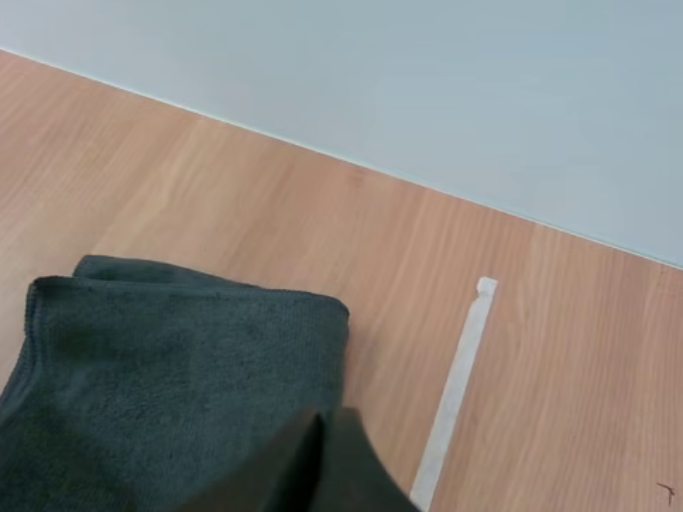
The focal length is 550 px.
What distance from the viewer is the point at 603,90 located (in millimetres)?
279

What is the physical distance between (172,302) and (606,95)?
10.60 inches

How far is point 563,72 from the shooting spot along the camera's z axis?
0.923 feet

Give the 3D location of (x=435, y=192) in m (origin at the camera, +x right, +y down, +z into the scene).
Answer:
(0.068, -0.045, 0.391)

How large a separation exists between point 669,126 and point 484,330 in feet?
0.506

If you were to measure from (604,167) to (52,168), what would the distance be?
37.0 centimetres

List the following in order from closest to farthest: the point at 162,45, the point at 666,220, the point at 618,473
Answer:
the point at 618,473, the point at 666,220, the point at 162,45

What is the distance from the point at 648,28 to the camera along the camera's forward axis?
0.246 m

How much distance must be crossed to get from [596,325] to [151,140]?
0.338 meters

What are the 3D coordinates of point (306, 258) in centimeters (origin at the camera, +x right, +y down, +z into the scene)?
(-2.2, 0.2, 36.2)

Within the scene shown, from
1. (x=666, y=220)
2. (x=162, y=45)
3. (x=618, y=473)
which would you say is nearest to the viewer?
(x=618, y=473)

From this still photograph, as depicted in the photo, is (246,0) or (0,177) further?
(0,177)

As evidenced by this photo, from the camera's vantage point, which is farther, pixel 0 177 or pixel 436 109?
pixel 0 177

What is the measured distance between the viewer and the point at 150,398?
29.7 centimetres

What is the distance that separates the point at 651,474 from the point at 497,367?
0.102m

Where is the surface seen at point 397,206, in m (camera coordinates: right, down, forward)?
(0.040, -0.034, 0.385)

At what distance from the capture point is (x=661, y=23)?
0.241 meters

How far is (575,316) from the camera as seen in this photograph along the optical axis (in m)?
0.336

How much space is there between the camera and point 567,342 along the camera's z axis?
1.074 ft

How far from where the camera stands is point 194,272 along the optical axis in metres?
0.343

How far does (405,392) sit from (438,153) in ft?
0.525

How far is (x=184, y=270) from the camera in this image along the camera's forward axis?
344 mm

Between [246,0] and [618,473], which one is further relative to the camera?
[246,0]
